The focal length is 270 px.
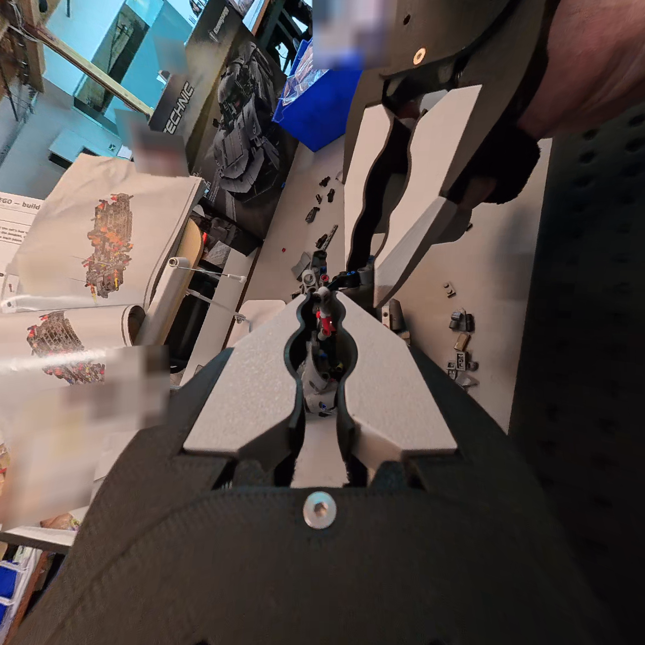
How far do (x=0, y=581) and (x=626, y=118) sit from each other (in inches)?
102.50

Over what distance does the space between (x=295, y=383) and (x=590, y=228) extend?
241 mm

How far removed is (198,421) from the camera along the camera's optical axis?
0.07 m

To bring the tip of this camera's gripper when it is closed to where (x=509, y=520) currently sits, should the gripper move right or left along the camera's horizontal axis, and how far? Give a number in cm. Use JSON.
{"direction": "right", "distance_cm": 3.5}

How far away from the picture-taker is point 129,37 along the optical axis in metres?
4.96

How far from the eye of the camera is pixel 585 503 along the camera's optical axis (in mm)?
150

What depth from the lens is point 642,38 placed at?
11.2cm

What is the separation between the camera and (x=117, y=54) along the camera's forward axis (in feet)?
16.22

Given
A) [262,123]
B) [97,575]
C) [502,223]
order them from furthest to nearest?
[262,123] → [502,223] → [97,575]

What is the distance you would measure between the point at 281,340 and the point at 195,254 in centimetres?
34.1

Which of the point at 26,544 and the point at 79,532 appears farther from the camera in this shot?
the point at 26,544

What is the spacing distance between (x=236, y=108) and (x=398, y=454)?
694mm

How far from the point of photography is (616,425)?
0.499ft

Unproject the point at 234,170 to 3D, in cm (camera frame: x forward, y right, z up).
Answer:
(55.1, -17.8, 31.0)

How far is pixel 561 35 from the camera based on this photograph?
111 mm

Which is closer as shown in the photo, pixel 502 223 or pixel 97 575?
pixel 97 575

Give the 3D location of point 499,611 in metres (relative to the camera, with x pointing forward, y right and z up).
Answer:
(0.039, 0.025, -0.041)

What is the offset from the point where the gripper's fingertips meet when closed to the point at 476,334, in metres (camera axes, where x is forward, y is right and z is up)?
(0.087, 0.136, -0.026)

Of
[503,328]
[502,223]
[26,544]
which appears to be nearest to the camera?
[503,328]

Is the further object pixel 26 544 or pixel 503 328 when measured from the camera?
pixel 26 544

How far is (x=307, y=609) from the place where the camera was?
0.04 meters

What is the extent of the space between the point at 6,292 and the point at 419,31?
20.22 inches

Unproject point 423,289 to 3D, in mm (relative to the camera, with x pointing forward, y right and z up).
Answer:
(290, 108, 35)

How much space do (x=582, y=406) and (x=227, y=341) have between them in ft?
1.78

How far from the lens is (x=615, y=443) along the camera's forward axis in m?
0.15

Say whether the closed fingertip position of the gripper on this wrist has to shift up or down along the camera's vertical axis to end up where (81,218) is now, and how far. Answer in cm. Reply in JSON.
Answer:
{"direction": "up", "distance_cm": 12.7}

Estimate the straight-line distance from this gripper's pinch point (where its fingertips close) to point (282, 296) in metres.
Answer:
0.34
